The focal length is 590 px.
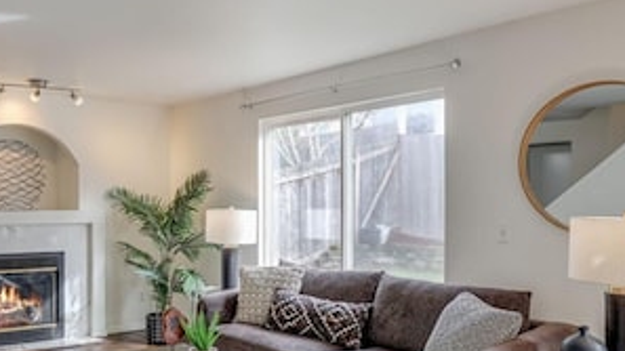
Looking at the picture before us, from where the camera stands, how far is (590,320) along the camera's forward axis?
3.40 meters

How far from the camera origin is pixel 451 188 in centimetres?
406

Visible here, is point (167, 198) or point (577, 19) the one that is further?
point (167, 198)

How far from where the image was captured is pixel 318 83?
15.9ft

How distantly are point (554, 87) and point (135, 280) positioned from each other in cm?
421

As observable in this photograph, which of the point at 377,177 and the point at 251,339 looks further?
the point at 377,177

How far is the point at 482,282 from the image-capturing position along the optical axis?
12.7ft

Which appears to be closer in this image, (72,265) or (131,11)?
(131,11)

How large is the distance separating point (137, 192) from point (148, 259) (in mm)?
835

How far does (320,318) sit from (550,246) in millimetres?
1363

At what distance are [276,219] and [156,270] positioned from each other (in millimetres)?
1275

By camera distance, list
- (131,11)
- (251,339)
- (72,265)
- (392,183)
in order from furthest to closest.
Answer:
(72,265) → (392,183) → (251,339) → (131,11)

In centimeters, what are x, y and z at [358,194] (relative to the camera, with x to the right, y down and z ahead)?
(32, 16, 476)

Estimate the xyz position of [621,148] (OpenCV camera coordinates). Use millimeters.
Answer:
(1500, -121, 3384)

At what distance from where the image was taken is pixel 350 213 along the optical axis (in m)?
4.77

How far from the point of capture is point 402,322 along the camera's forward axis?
370 centimetres

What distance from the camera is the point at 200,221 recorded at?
5.88m

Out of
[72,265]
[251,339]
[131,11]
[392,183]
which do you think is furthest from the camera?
[72,265]

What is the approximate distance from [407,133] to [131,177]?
298cm

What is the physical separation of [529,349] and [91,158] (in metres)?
4.30

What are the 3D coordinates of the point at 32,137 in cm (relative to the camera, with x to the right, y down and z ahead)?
(-284, -40, 563)

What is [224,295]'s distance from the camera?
4469mm

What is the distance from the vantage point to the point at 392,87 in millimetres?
4367
